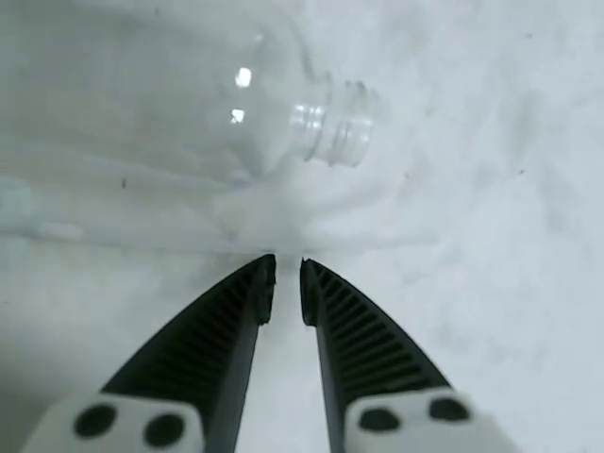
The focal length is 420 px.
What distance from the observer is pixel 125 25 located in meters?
0.115

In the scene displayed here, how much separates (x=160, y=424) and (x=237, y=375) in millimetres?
26

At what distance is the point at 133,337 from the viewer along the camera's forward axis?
0.462ft

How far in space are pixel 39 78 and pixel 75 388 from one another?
0.321 ft

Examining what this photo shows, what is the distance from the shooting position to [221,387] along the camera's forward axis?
0.087 m

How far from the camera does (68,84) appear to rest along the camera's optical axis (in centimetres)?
11.6

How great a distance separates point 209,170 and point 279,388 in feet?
0.269

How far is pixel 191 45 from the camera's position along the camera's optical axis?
0.118m

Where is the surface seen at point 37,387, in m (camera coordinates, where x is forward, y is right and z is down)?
(0.141, -0.091, 0.053)

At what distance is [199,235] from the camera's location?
0.135 meters

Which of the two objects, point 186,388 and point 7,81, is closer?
point 186,388

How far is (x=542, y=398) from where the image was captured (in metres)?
0.167

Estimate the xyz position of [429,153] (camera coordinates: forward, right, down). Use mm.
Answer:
(138, 39, -24)

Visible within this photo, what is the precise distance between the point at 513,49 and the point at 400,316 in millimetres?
95

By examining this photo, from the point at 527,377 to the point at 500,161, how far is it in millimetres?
84

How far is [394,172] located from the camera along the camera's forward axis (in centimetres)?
13.8

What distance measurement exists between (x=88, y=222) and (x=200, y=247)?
3.4 cm

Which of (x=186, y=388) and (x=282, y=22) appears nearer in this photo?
(x=186, y=388)

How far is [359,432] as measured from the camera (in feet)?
0.241

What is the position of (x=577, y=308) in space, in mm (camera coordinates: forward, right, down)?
(159, 99, 30)

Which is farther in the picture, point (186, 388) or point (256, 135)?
point (256, 135)
